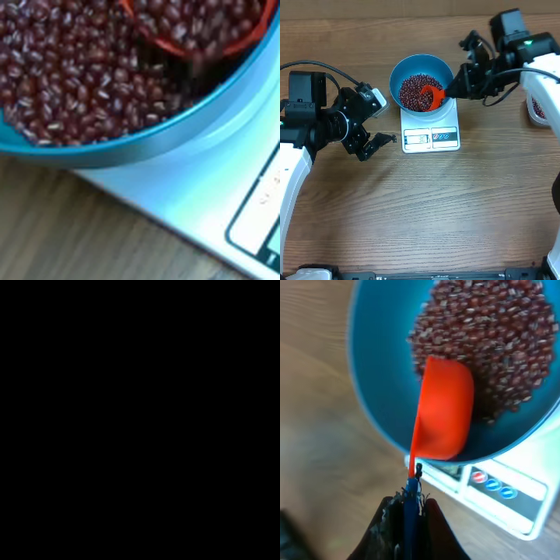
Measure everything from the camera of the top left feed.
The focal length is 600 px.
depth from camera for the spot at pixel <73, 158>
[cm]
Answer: approximately 21.3 cm
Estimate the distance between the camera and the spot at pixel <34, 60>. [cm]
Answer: approximately 28.1 cm
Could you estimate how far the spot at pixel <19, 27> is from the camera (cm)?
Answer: approximately 29.0 cm
